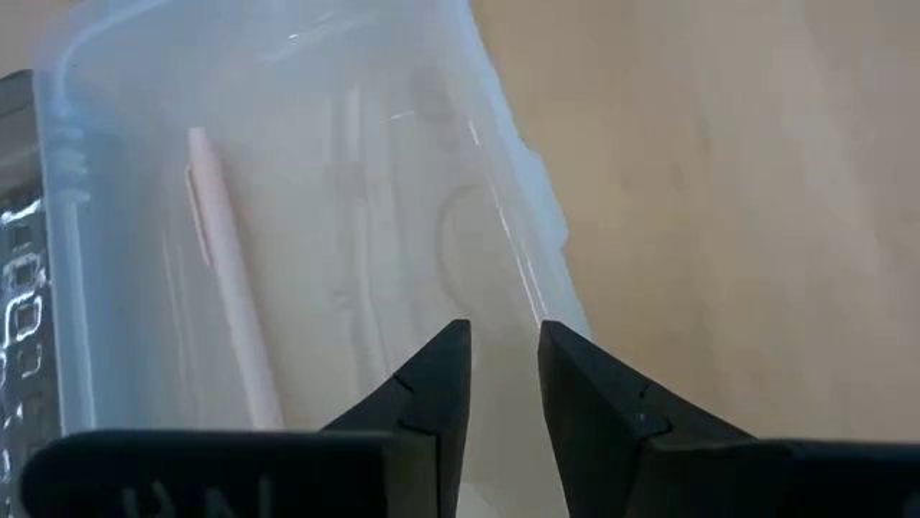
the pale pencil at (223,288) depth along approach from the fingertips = 5 centimeters
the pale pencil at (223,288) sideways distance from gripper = left: 9 centimeters
